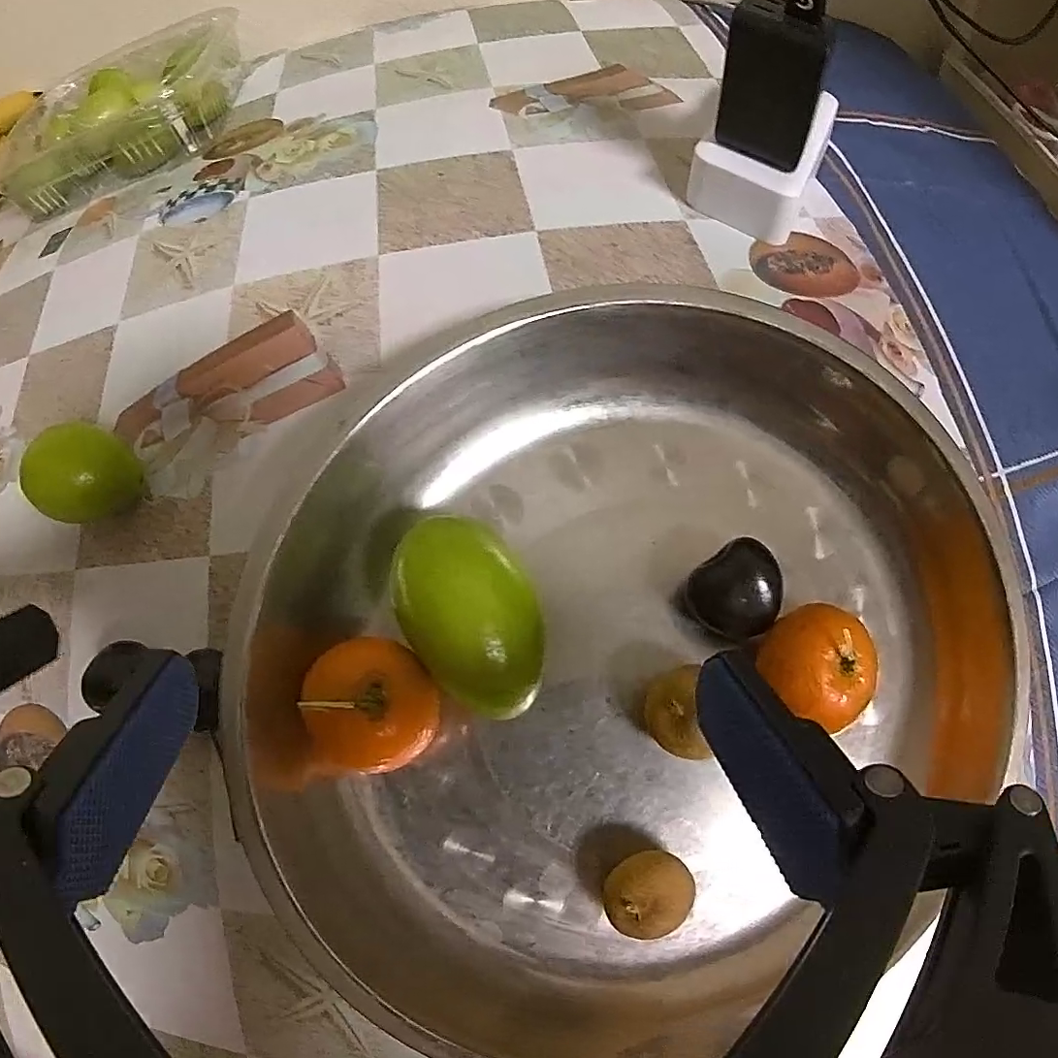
Reading the image line by line, starting at the top like a page of text, which of the white block at (733, 188) or the orange at (367, 700) comes later?
Answer: The orange.
Interpolating halfway from the orange at (367, 700) toward the white block at (733, 188), is the new point to the left or right of where you started?
Answer: Right.
Before grasping, the arm should get the white block at (733, 188) into the image centre. Should the camera yaw left or right?
Answer: Right.
